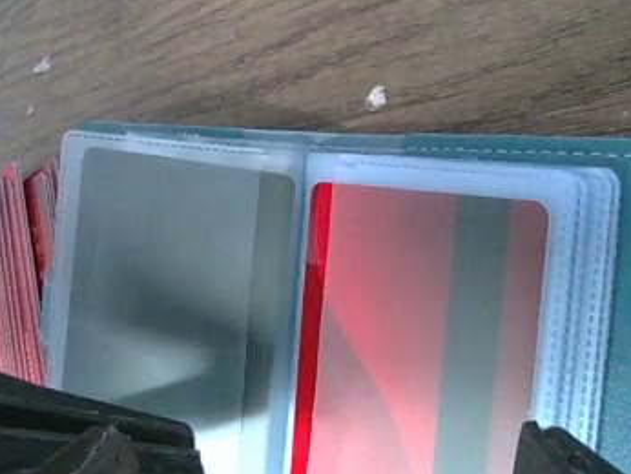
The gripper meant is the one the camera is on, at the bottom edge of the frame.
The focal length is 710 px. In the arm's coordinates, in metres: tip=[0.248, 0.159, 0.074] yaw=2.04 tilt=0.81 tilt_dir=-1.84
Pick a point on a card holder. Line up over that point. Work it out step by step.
Card holder: at (351, 305)
Where the gripper would land: (483, 411)
Gap right in the picture ≈ -0.029 m
Gap up in the picture ≈ 0.019 m
Picture right, in the arm's axes = (cos(yaw), sin(yaw)) = (cos(2.04), sin(2.04)) = (-0.452, 0.892)
Picture up, in the arm's axes = (-sin(yaw), cos(yaw)) = (-0.892, -0.452)
Move = gap right × picture right + gap up × picture up = -0.029 × (-0.452, 0.892) + 0.019 × (-0.892, -0.452) = (-0.004, -0.034) m
Target = tip + move = (0.248, 0.159) + (-0.004, -0.034) = (0.244, 0.125) m
Distance to move = √((-0.004)² + (-0.034)²) = 0.034 m
Lined up already (within 0.02 m)? 0.034 ≥ 0.02, so no
